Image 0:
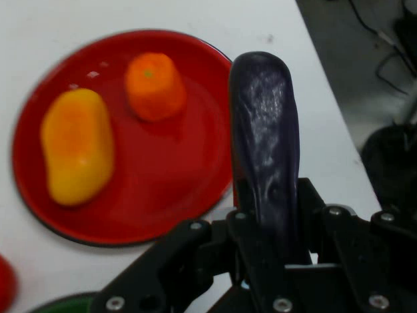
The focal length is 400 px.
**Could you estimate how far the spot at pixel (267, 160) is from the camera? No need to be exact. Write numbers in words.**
Eighteen centimetres.

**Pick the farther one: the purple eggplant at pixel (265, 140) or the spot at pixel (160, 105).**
The spot at pixel (160, 105).

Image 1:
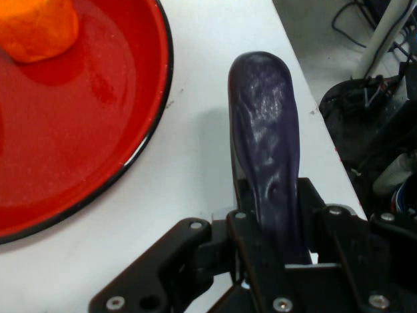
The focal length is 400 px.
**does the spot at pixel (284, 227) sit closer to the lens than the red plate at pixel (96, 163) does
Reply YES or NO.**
YES.

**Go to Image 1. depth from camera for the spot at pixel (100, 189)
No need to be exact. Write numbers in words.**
Twenty-six centimetres.

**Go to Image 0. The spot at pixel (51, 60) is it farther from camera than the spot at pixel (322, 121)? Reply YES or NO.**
YES.

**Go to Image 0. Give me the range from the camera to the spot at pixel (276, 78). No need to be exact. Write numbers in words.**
Nineteen centimetres.

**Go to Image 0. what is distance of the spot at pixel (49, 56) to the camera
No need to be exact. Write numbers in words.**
Fifty-one centimetres.

